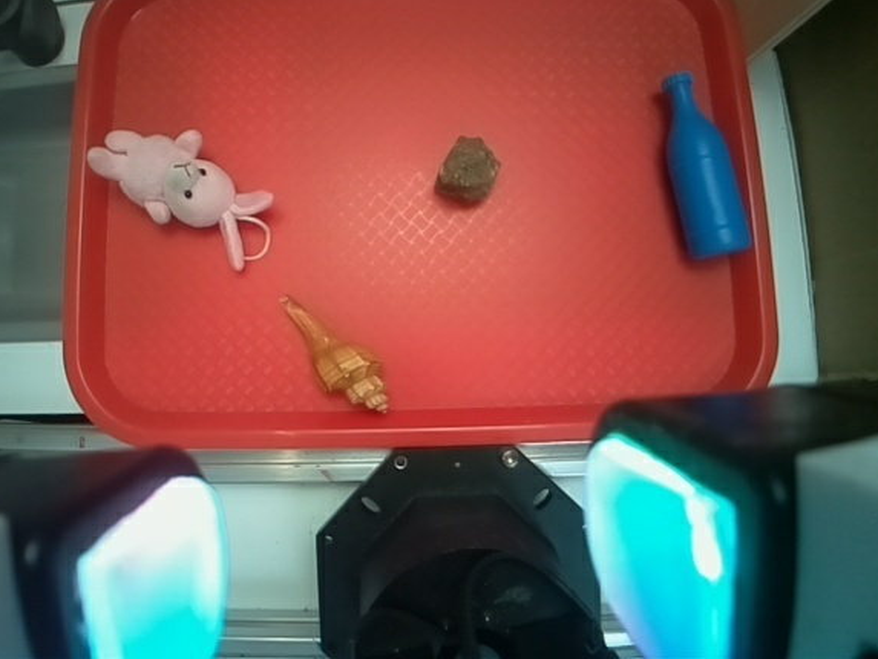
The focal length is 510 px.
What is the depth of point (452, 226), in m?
0.300
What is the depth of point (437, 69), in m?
0.309
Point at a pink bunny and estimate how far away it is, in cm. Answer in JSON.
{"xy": [157, 169], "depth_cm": 26.9}
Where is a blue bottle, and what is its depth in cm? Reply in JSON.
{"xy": [699, 160], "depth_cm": 28.2}
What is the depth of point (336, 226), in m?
0.299
